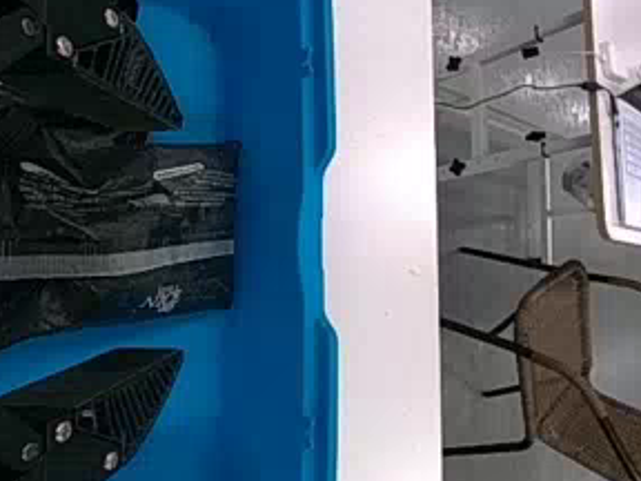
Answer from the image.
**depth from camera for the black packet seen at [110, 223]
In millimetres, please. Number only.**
221

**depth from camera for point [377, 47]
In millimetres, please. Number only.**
383

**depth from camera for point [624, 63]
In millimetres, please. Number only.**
901

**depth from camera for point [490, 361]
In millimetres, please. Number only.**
1883

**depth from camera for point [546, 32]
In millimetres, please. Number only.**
1030

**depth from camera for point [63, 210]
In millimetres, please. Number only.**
210

